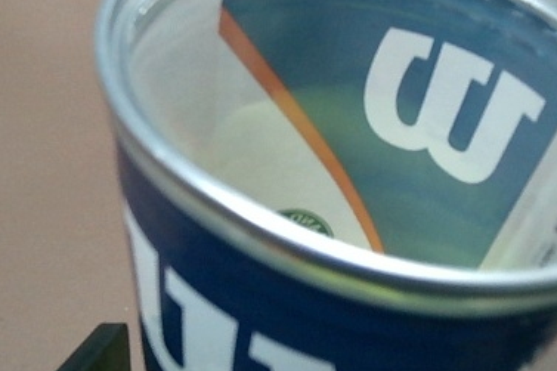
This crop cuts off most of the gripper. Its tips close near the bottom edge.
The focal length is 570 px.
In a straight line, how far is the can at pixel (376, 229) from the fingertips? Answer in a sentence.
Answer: Distance from the claw tips to the can at pixel (376, 229) is estimated at 4.5 centimetres.
